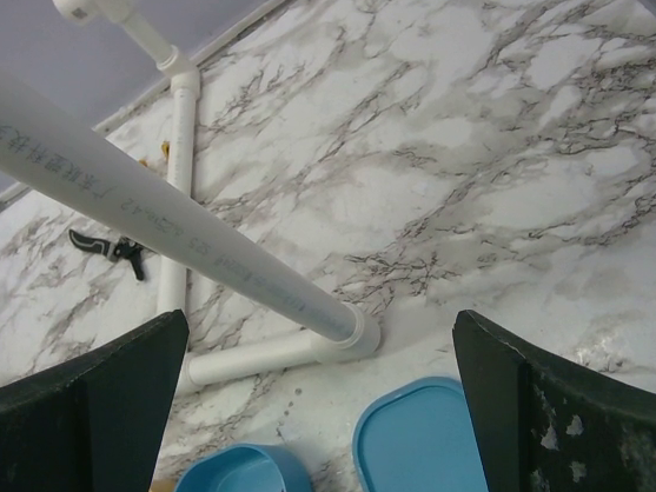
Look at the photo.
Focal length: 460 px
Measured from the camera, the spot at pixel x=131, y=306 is 48.9 centimeters away.
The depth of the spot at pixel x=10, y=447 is 7.0 centimeters.
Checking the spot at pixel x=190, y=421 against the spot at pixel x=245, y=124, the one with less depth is the spot at pixel x=190, y=421.
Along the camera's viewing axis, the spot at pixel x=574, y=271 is 30.9 centimeters out.
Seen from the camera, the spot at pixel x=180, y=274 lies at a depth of 44.7 centimeters.
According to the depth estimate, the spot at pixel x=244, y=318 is 41.8 centimeters from the camera.
